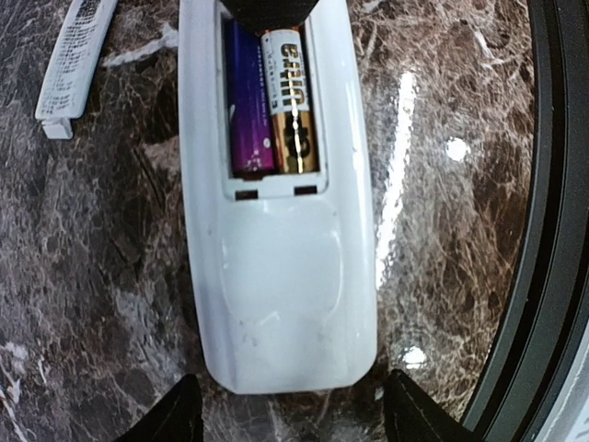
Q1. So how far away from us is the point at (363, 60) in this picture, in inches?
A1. 4 in

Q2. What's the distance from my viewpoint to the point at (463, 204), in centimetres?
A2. 9 cm

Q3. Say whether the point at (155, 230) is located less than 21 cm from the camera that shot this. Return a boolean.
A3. True

